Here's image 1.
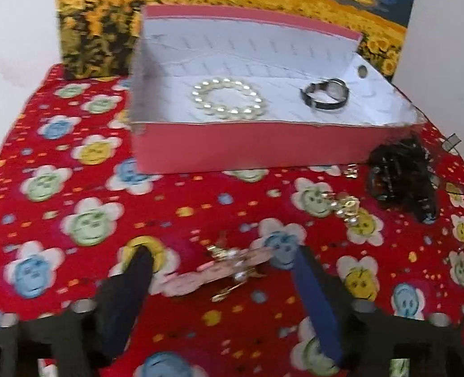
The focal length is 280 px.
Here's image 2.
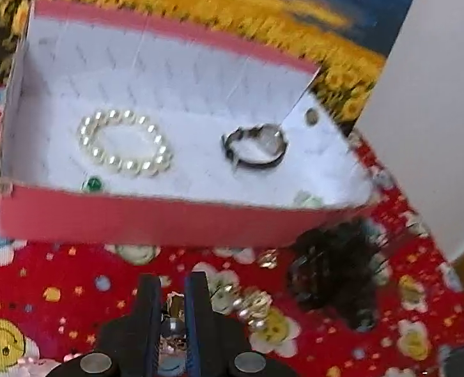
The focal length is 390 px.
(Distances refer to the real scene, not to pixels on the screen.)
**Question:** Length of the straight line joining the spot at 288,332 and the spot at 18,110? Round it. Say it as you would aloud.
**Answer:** Twenty-seven centimetres

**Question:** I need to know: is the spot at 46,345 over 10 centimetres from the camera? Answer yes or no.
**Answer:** Yes

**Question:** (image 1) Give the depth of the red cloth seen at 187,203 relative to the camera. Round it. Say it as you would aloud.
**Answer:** Nineteen centimetres

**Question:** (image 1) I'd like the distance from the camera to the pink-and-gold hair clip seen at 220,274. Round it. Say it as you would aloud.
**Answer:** Fifteen centimetres

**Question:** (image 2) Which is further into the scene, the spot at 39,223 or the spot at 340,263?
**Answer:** The spot at 340,263

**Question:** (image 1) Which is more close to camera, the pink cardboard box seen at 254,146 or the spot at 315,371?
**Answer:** The spot at 315,371

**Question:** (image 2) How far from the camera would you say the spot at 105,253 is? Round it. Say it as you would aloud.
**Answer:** Twenty-three centimetres

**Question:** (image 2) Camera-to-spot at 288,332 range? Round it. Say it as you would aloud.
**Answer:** Twenty-five centimetres

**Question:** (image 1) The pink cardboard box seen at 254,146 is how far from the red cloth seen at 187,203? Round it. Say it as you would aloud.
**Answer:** Six centimetres

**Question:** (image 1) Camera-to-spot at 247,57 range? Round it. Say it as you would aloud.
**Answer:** Thirty-two centimetres

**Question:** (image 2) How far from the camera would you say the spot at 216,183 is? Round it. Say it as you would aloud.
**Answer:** Thirty-two centimetres

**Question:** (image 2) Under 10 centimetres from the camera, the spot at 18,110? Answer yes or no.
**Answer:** No

